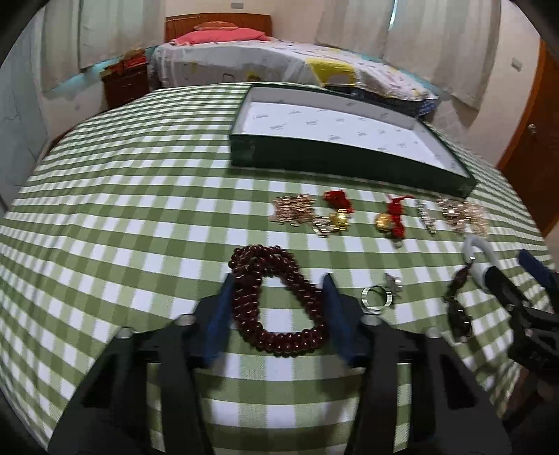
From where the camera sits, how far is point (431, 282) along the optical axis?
5.44 inches

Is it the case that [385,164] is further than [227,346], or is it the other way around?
[385,164]

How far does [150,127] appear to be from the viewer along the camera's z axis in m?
0.25

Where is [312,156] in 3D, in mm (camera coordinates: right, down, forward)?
(30, -63, 190)

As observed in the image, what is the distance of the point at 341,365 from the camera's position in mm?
100

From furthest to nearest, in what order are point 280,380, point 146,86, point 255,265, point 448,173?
1. point 146,86
2. point 448,173
3. point 255,265
4. point 280,380

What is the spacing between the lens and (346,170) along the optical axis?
203mm

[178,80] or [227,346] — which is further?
[178,80]

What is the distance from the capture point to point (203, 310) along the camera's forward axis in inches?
3.33

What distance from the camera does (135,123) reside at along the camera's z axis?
267 millimetres

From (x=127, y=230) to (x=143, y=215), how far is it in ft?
0.06

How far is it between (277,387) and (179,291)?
80mm

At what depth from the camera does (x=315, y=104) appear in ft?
1.08

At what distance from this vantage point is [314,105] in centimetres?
33.1

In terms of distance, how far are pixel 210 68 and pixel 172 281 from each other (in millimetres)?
1048

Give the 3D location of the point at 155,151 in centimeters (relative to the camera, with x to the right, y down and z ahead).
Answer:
(-14.7, -8.8, 21.3)

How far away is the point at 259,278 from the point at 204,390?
7.6 centimetres

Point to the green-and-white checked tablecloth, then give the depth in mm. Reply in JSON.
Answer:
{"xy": [122, 210], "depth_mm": 152}
